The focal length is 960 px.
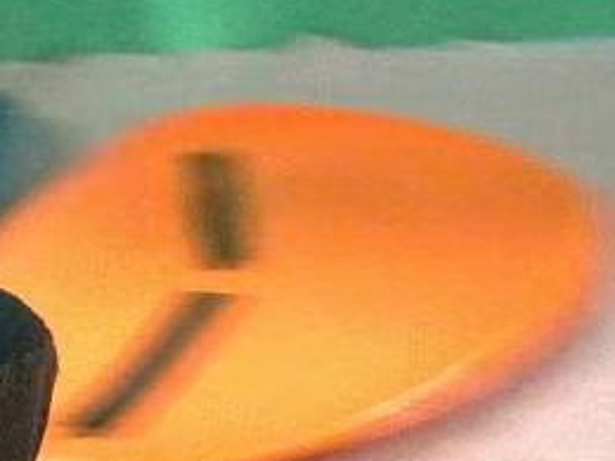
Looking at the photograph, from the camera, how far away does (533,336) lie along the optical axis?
27.9 centimetres

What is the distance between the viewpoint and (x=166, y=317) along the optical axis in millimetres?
330

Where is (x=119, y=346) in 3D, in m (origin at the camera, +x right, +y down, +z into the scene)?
(-0.063, 0.039, 0.320)

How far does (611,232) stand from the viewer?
13.17 inches

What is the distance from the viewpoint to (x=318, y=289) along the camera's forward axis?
331 millimetres

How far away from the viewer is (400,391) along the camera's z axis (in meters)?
0.27

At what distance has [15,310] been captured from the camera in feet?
0.31

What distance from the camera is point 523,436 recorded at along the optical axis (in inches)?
10.14

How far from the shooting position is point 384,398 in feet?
0.89

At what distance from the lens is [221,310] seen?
0.33 meters

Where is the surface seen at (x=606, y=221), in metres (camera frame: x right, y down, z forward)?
(0.106, -0.003, 0.341)

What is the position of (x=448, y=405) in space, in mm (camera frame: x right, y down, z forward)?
(39, 49, 267)
